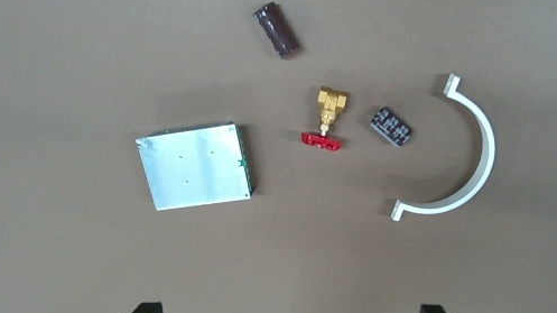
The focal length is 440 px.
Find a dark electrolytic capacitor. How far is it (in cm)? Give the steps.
Position in the image: (271, 18)
Endpoints: (263, 6), (293, 53)
Apparent size = √((293 − 263)² + (53 − 6)²) = 56 px
Actual size ≈ 6.4 cm
Distance from the camera = focal length × actual size ÷ apparent size = 440 × 6.4 ÷ 56 = 50.3 cm
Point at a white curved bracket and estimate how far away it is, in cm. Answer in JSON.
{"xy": [473, 186], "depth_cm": 55.2}
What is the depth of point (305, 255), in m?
0.621
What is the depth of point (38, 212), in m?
0.620
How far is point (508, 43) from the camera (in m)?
0.523
